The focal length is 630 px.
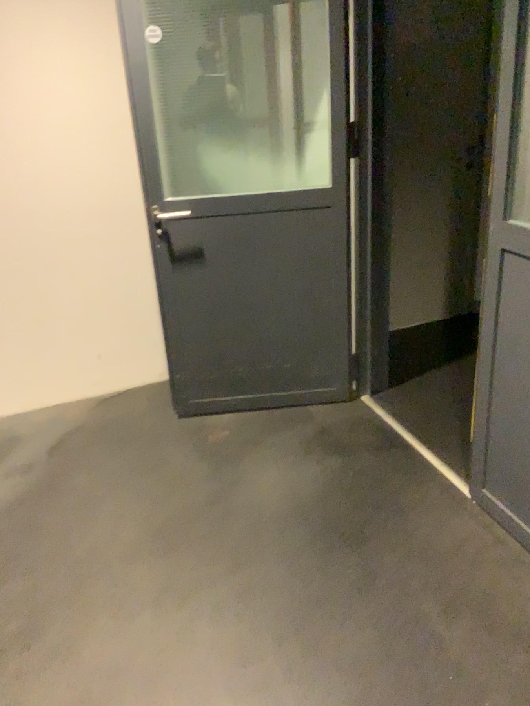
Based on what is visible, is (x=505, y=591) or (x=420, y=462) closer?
(x=505, y=591)

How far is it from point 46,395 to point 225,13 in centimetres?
201

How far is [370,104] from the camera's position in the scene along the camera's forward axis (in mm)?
2613

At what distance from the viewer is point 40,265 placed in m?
3.02

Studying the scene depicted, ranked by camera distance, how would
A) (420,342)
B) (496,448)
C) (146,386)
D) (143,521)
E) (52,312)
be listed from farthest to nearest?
(420,342) > (146,386) > (52,312) > (143,521) > (496,448)

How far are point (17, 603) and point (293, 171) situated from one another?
1916 millimetres

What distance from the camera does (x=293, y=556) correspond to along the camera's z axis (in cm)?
214

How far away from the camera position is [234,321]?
287cm

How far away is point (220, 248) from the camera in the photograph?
8.94ft

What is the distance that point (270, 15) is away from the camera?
238cm

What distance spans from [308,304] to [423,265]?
1270 millimetres

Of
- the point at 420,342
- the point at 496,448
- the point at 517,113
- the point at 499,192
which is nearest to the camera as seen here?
the point at 517,113

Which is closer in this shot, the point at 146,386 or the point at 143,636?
the point at 143,636

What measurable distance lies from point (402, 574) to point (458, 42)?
279 cm

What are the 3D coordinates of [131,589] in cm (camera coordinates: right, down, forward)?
(-43, 77, 206)

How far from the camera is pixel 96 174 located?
2962 millimetres

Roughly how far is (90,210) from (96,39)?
75 centimetres

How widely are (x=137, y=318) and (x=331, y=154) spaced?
1353 millimetres

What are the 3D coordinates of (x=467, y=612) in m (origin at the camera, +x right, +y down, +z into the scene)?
(0.60, 0.76, 1.87)

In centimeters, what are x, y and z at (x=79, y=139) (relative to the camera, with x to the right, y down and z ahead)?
(-86, -99, 288)

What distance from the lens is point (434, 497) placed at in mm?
2369

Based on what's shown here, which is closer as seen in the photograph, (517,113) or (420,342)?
(517,113)

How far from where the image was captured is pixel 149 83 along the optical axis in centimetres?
246
